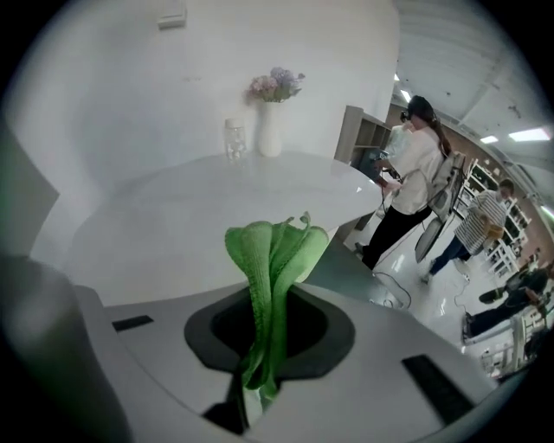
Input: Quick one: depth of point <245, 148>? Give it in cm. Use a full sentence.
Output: Point <245, 148> sits 46.3 centimetres from the camera.
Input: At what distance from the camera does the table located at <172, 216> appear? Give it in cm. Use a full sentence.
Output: Along the camera's viewing axis, the table located at <172, 216> is 25.3 centimetres out.
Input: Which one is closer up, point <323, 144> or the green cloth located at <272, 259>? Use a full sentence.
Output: When point <323, 144> and the green cloth located at <272, 259> are compared by distance to the camera, the closer is the green cloth located at <272, 259>.
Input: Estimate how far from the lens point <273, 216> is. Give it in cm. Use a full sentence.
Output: The distance between the lens and point <273, 216> is 26.8 centimetres.
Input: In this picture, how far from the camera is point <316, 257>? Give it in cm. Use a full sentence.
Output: Point <316, 257> is at a depth of 10.9 centimetres.
